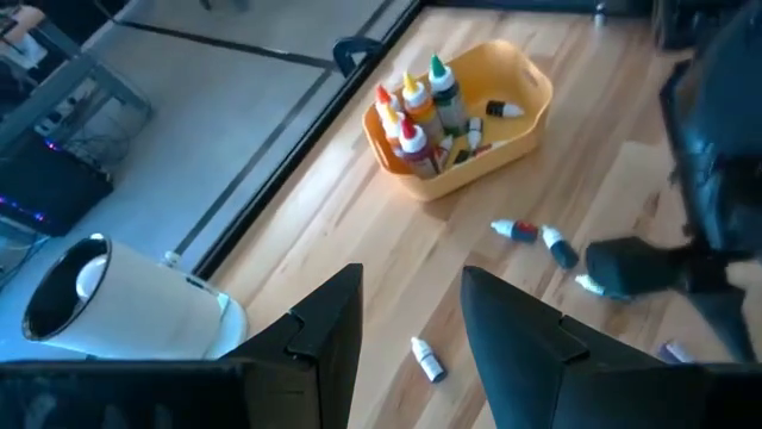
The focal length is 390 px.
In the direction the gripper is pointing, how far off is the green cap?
Around 14.9 inches forward.
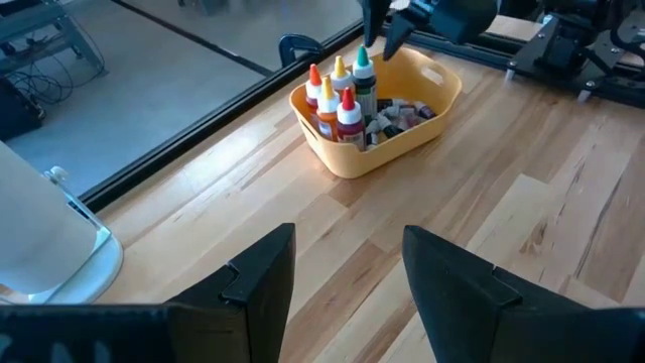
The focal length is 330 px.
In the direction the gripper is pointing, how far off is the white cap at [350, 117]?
Around 11.2 inches forward.
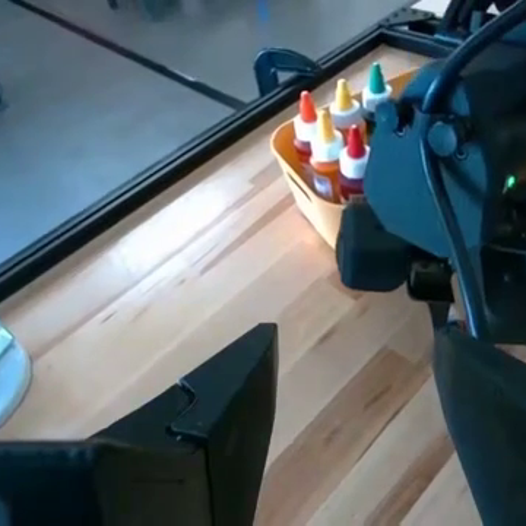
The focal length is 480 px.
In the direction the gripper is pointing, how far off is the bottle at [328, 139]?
Around 12.1 inches forward.
